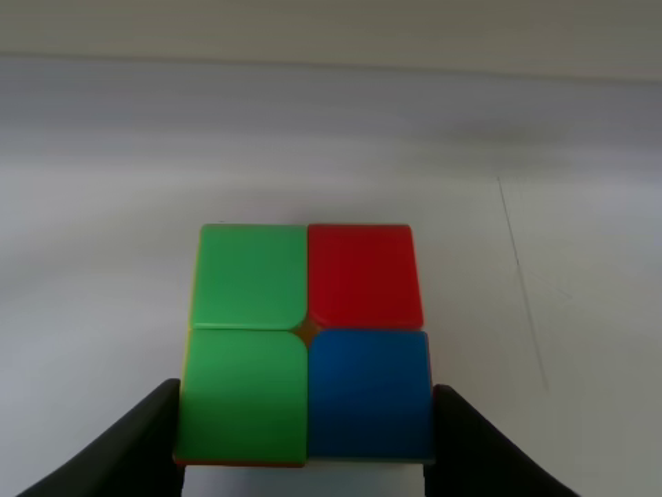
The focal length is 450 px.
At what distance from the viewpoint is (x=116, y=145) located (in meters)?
0.187

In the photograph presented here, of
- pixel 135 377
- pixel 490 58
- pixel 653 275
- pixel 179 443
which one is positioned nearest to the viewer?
pixel 179 443

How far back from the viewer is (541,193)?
20.4 cm

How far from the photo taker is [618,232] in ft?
0.653

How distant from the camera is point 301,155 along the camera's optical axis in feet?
0.645

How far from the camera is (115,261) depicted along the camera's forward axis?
6.41 inches

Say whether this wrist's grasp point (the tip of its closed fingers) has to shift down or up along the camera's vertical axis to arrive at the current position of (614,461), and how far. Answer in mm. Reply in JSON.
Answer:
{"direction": "down", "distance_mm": 39}

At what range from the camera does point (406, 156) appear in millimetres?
203

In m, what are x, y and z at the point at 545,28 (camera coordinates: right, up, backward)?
(0.094, 0.097, -0.204)

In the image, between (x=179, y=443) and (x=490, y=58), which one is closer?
(x=179, y=443)

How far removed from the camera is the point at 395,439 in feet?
0.303

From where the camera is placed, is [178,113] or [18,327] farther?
[178,113]

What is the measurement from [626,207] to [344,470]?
0.630 feet

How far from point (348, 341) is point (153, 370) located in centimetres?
8.0

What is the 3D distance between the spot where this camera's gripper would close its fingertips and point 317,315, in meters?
0.017

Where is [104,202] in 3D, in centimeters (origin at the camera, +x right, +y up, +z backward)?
(-9.0, 1.8, -17.4)

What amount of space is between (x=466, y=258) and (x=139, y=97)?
0.159 metres

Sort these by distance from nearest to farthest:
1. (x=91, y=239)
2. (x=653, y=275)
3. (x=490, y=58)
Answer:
(x=91, y=239)
(x=653, y=275)
(x=490, y=58)

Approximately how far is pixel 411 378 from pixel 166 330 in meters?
0.093

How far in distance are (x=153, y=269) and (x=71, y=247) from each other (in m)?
0.033

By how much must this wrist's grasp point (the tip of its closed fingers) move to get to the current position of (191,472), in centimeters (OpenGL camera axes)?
(-3.7, -3.6, -3.4)

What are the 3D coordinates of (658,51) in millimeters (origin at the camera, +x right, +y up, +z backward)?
(152, 92, -219)

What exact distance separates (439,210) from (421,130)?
0.142ft

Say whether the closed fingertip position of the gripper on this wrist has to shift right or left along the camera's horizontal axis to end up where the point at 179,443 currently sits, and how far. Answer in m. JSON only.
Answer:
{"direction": "left", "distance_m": 0.026}

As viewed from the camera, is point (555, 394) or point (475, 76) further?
point (475, 76)

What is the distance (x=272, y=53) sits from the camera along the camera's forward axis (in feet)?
0.688

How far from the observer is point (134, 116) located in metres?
0.195
